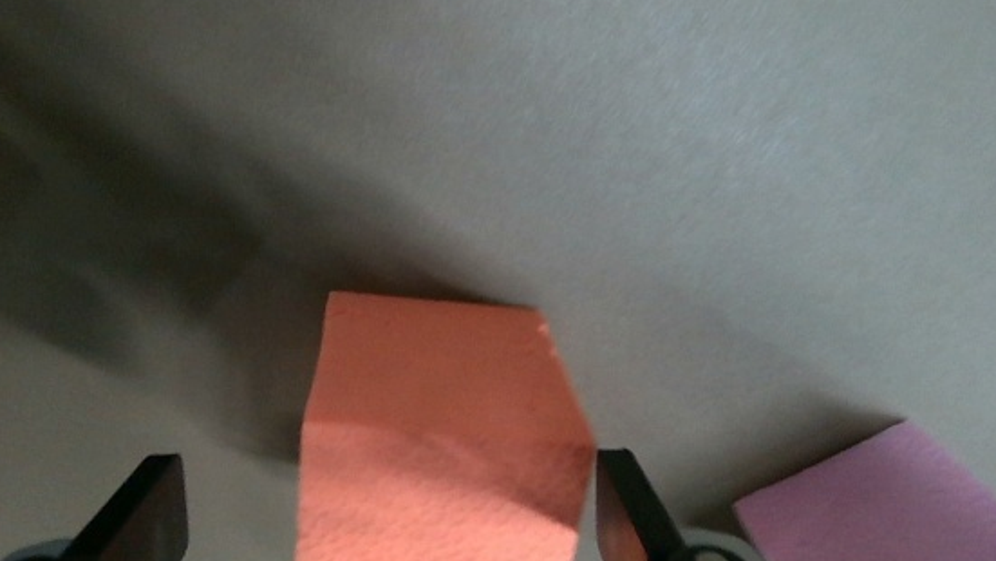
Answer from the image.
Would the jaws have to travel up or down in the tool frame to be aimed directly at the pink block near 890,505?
You'd move down.

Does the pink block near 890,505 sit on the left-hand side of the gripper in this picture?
No.

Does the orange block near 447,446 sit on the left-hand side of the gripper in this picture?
No.

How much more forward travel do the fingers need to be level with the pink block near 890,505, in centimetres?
Looks like 2.5 cm.

